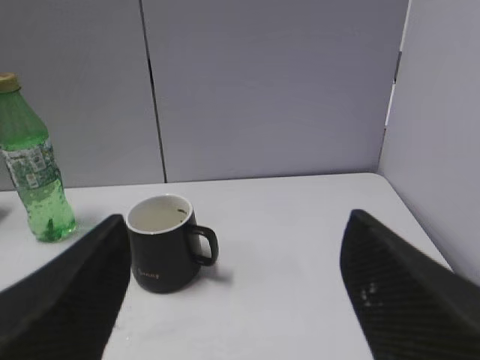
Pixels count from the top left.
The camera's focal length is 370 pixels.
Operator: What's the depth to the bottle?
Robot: Its depth is about 18.0 inches.
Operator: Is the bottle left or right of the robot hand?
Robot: Confirmed: left.
